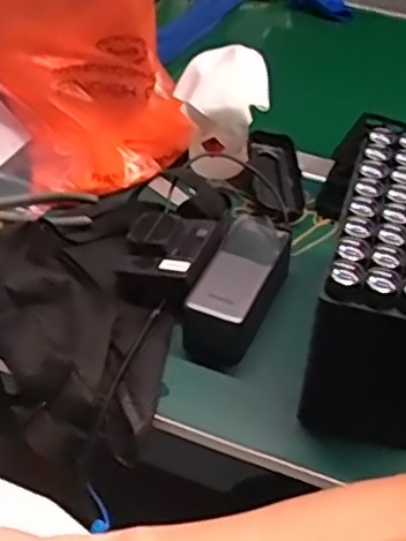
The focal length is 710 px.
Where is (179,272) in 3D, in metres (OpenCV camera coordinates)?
(-0.019, 0.002, 0.598)

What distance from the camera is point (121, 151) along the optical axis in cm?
74.3

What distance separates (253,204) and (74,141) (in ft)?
0.60

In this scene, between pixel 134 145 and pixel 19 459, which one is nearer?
pixel 19 459

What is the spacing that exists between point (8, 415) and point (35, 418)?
2.1cm

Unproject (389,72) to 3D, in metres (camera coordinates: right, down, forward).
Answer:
(0.299, -0.317, 1.151)

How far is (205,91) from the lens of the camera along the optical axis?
68.8 centimetres

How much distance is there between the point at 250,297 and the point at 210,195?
147 mm

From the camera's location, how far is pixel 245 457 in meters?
0.53

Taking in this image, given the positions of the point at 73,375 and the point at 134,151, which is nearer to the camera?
the point at 73,375

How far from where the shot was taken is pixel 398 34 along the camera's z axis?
1036mm

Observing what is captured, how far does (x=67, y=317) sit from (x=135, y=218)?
5.35 inches

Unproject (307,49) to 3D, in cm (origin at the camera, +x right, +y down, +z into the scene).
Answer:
(16.6, -35.0, 114.9)

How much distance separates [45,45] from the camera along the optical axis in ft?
2.22

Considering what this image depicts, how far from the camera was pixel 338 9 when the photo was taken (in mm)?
1028

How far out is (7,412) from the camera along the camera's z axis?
578 mm

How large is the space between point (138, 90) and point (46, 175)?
13.2 cm

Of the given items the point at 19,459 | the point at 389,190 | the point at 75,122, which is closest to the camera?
the point at 389,190

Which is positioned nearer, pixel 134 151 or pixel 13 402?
pixel 13 402

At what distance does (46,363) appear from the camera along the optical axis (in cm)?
55.6

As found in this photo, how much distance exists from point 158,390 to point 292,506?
246 mm

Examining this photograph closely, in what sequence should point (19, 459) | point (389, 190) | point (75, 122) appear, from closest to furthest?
point (389, 190) → point (19, 459) → point (75, 122)

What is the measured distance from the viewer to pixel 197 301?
0.57 metres
